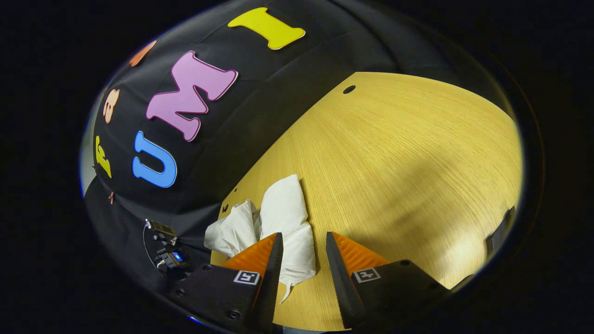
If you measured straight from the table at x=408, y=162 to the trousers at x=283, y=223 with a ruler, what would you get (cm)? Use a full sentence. The 3D distance between the table at x=408, y=162 and the trousers at x=283, y=223 comes to 25.0cm.
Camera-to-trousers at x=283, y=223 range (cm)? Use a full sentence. The trousers at x=283, y=223 are at a depth of 26.9cm.
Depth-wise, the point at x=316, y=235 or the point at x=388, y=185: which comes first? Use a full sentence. The point at x=316, y=235 and the point at x=388, y=185 differ in depth, and the closer of them is the point at x=388, y=185.
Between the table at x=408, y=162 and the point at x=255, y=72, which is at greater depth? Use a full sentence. In terms of distance to the camera, between the table at x=408, y=162 and the point at x=255, y=72 the larger belongs to the point at x=255, y=72.
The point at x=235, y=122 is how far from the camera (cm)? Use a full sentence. Seen from the camera, the point at x=235, y=122 lies at a depth of 53.0cm.
